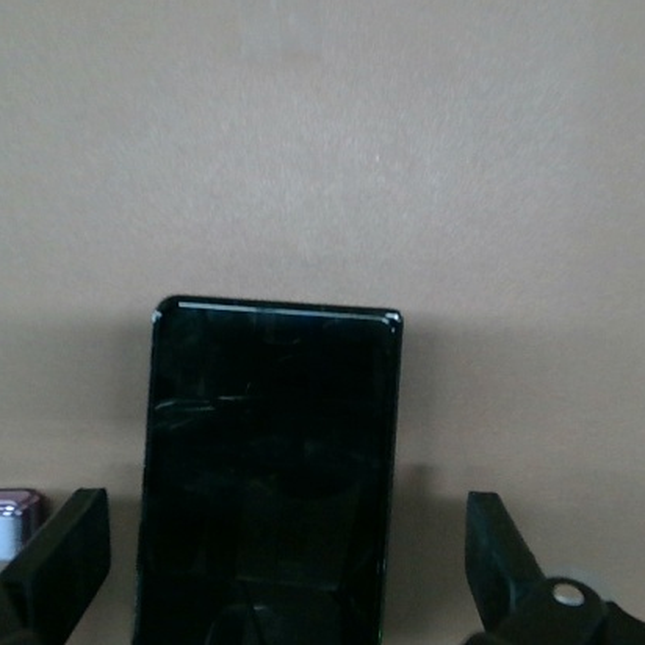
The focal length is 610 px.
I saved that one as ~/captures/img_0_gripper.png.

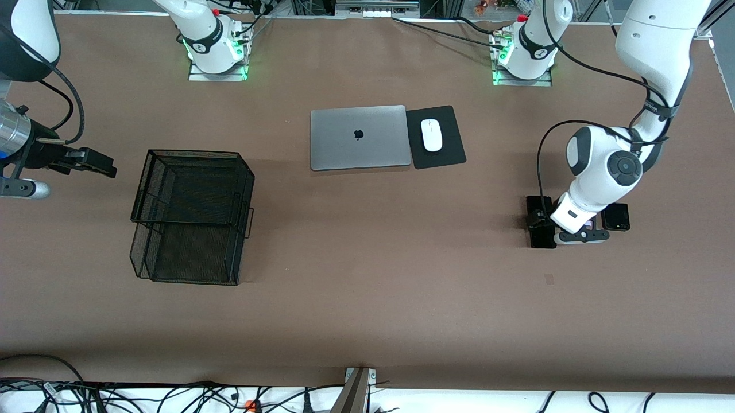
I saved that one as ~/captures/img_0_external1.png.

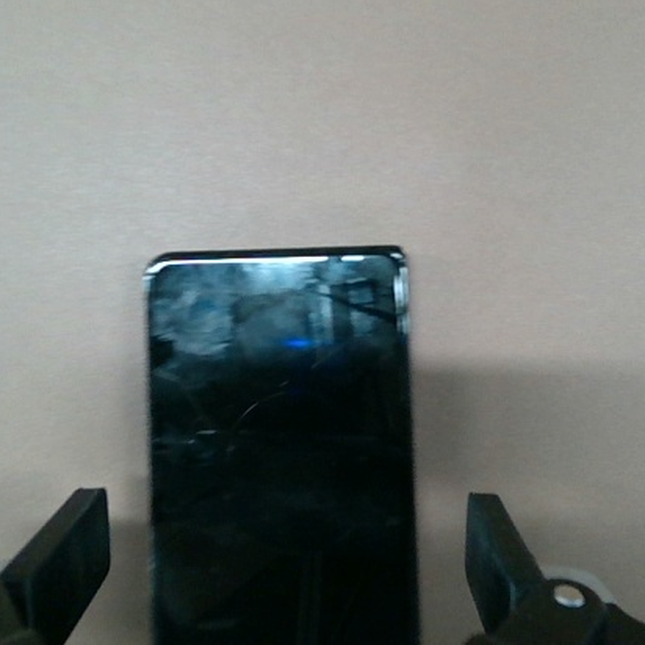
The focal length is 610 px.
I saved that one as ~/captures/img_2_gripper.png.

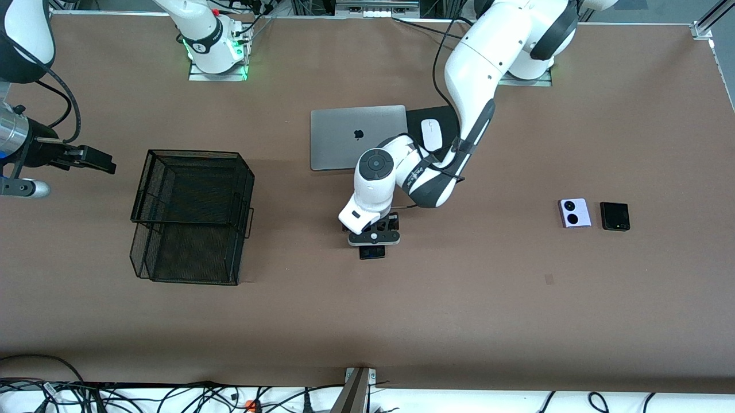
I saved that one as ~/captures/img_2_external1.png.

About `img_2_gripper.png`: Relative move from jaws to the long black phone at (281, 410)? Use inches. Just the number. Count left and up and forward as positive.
[0.1, 1.1, -0.2]
